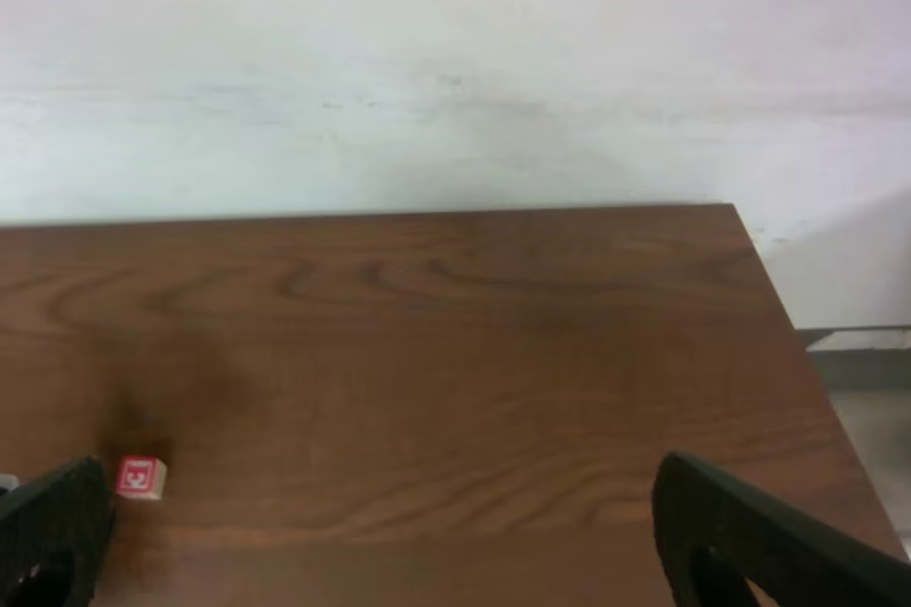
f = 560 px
Report fingertip-to-block at (142, 475) range. Measure in millimeters. Roughly is fine. Tell me briefly. Answer: 444 mm.
